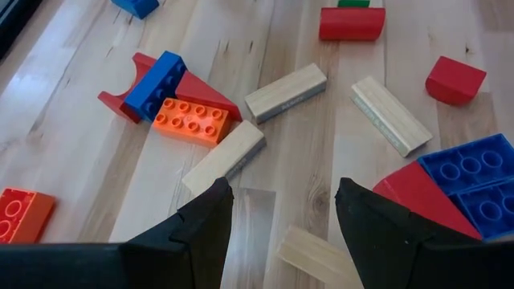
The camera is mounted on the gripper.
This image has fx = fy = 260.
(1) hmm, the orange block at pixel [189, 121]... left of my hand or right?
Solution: To line up with the orange block at pixel [189, 121], the gripper must shift left.
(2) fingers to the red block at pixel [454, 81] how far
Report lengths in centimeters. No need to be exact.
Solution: From the end effector fingertips to the red block at pixel [454, 81] it is 20 cm.
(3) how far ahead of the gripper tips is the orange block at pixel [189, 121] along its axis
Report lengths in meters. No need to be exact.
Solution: The approach-axis offset between the TCP and the orange block at pixel [189, 121] is 0.13 m.
